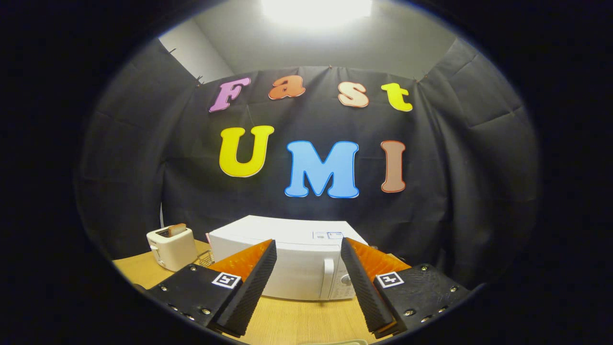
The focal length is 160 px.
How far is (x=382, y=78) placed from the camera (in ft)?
2.531

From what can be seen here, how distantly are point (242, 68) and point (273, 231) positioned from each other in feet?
9.154

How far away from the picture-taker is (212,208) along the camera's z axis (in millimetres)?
685

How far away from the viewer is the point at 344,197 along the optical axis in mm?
677

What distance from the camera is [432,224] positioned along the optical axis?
24.42 inches

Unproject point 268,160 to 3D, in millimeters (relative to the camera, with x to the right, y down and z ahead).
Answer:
(-197, -99, 711)

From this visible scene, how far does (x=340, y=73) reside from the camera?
2.606 feet

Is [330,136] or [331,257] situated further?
[330,136]

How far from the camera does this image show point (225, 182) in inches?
27.41

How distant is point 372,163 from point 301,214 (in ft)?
1.383

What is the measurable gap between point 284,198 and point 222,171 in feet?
1.172

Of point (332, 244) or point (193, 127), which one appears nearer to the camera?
point (332, 244)

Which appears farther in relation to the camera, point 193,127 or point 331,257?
point 193,127

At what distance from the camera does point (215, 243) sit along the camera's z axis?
0.306m

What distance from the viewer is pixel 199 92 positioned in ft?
2.680

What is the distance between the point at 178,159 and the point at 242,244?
0.816m

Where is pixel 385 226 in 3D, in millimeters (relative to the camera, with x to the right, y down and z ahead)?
(365, 267, 674)

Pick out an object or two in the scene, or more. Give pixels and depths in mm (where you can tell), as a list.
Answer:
- round dial (346,280): 297 mm
- small wire rack (206,258)
- bare wooden tabletop (297,321)
- microwave (299,258): 314 mm
- bright light (316,9)
- white toaster (171,248)
